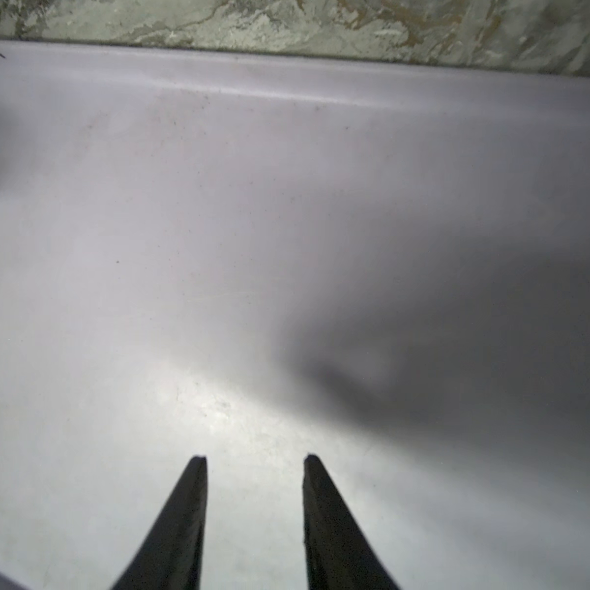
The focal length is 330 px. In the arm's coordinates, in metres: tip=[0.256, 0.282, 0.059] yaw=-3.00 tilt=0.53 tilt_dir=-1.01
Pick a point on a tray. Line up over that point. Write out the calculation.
Tray: at (249, 261)
Where the gripper would land: (285, 418)
Offset right in the picture ≈ -0.015 m
Offset up in the picture ≈ 0.063 m
Picture right, in the arm's axes = (cos(yaw), sin(yaw)) = (cos(-3.00), sin(-3.00)) = (-0.990, -0.141)
Picture up, in the arm's axes = (-sin(yaw), cos(yaw)) = (0.141, -0.990)
Move = offset right * picture right + offset up * picture up = -0.015 * (-0.990, -0.141) + 0.063 * (0.141, -0.990) = (0.024, -0.060) m
Goal = tip + move = (0.256, 0.282) + (0.024, -0.060) = (0.280, 0.222) m
Distance to move = sqrt(0.024^2 + (-0.060)^2) = 0.065 m
Lined up to begin with (within 0.02 m)? 0.065 >= 0.02, so no
